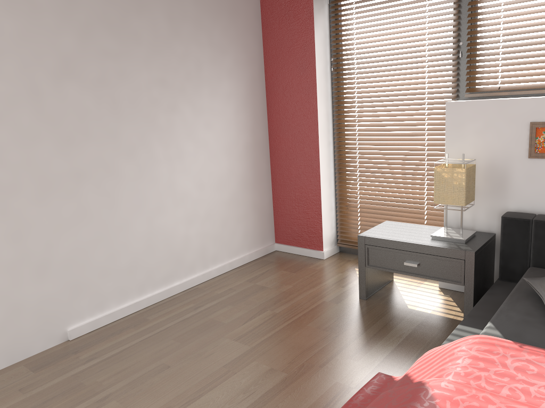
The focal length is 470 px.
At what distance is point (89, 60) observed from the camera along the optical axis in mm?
2663

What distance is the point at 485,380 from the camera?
5.03ft

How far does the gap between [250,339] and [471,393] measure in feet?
4.51

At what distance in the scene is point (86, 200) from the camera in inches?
107

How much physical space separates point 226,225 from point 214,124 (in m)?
0.78

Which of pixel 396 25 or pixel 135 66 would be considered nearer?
pixel 135 66

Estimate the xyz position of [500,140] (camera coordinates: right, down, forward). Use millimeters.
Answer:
(1312, -366, 2715)

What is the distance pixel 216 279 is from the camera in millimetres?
3517

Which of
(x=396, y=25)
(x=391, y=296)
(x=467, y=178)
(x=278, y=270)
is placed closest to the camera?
(x=467, y=178)

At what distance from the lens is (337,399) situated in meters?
2.02

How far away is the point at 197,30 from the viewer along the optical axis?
3242 millimetres

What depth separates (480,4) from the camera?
294 centimetres

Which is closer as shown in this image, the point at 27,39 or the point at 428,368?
the point at 428,368

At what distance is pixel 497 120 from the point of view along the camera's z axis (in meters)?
2.70

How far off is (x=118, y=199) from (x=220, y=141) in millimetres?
939

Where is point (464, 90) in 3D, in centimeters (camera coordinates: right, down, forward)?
(125, -74, 307)

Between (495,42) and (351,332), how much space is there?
1.95 m

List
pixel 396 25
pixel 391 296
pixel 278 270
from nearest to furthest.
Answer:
pixel 391 296 < pixel 396 25 < pixel 278 270

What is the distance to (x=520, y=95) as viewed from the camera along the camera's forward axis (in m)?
2.88

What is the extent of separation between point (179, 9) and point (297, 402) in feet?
8.22

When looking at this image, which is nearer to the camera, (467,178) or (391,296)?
(467,178)

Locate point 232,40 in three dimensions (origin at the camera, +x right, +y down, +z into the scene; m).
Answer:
(-0.30, -1.22, 3.51)

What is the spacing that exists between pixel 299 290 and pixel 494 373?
1.74 m
